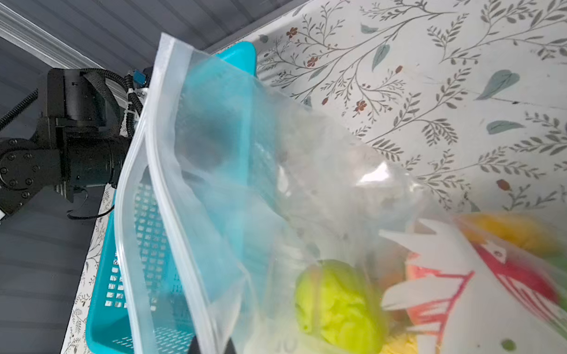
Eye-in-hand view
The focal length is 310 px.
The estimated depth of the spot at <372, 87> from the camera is 39 centimeters.
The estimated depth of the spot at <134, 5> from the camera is 56 centimeters.
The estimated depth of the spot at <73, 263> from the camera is 66 centimeters.
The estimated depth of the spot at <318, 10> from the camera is 48 centimeters.
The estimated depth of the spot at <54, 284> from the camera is 62 centimeters.
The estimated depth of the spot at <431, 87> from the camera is 35 centimeters.
